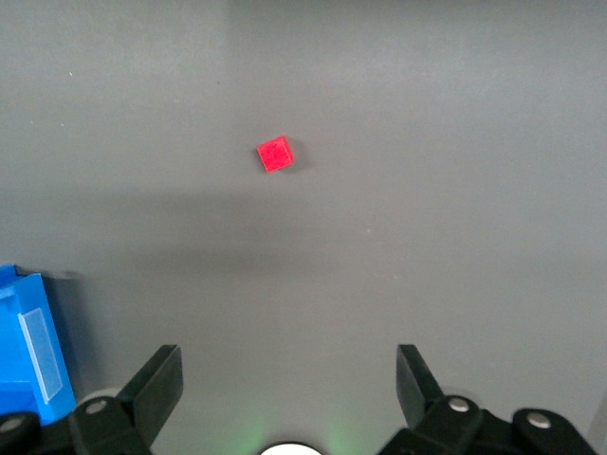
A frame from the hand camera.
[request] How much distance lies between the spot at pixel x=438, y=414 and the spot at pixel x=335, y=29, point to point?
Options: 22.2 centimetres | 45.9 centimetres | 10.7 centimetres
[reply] 45.9 centimetres
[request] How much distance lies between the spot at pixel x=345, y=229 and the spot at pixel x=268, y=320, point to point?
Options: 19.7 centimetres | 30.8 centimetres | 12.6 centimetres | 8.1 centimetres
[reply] 19.7 centimetres
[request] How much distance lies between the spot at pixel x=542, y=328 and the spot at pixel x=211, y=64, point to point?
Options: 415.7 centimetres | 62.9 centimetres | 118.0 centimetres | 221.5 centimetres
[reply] 62.9 centimetres
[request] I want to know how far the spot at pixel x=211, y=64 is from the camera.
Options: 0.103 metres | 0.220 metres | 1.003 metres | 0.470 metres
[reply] 0.470 metres
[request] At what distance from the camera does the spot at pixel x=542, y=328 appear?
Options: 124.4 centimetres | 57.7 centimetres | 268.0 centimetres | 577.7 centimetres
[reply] 57.7 centimetres
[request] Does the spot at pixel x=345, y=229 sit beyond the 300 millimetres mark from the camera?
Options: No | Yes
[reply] Yes
